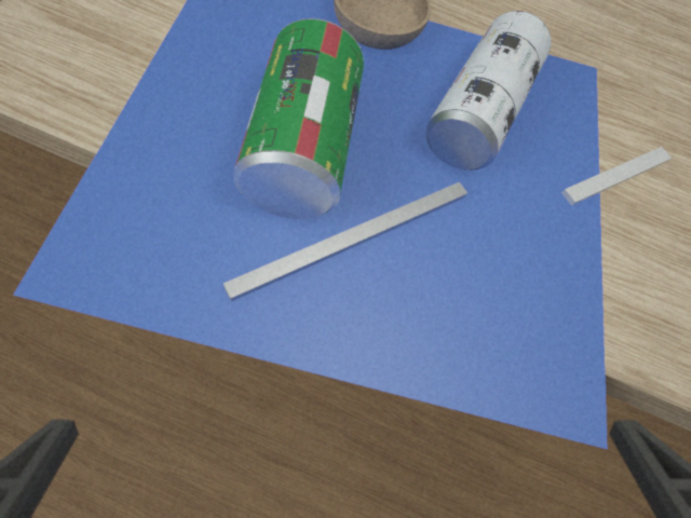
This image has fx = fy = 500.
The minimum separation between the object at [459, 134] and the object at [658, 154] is 2.4 inches.
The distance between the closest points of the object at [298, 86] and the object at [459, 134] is 2.1 inches.
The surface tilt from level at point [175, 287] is 0°.
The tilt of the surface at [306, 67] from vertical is 84°.
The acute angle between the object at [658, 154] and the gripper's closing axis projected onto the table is 28°.
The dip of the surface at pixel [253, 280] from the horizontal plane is 1°.
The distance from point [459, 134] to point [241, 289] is 7.1 inches.
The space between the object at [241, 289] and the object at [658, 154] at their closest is 3.1 inches.
